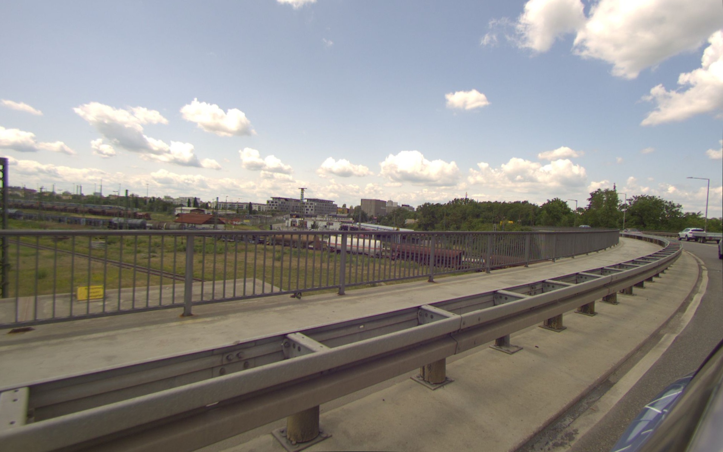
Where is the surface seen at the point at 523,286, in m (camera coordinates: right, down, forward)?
(3.38, 1.26, 7.57)

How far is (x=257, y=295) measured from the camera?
141 ft

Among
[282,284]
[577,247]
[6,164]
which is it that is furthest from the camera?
[282,284]

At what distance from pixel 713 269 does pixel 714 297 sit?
7.28 m

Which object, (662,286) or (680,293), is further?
(662,286)

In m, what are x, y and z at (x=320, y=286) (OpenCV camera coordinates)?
(-4.62, 7.82, 47.28)

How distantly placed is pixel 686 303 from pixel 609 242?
45.3 ft

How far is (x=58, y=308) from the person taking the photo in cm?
3256

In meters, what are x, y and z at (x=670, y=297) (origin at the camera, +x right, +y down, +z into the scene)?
(6.42, 1.49, 7.64)

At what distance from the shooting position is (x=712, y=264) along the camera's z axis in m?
15.2

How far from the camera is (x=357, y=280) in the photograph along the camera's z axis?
5299 centimetres

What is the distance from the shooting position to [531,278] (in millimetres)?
8550

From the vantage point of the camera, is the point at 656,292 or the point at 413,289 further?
the point at 413,289

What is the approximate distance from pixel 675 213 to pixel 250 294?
8690cm

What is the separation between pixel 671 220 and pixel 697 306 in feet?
312

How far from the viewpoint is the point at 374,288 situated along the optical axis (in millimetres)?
47947

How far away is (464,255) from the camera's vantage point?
8.41 metres

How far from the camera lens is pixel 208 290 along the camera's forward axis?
4227 centimetres

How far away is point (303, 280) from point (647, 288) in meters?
45.2

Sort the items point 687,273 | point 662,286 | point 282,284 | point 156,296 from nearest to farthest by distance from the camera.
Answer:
point 662,286 → point 687,273 → point 156,296 → point 282,284

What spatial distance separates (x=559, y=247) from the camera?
12.6m

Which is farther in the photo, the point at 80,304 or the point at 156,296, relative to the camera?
the point at 156,296

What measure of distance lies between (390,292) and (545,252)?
1399 inches
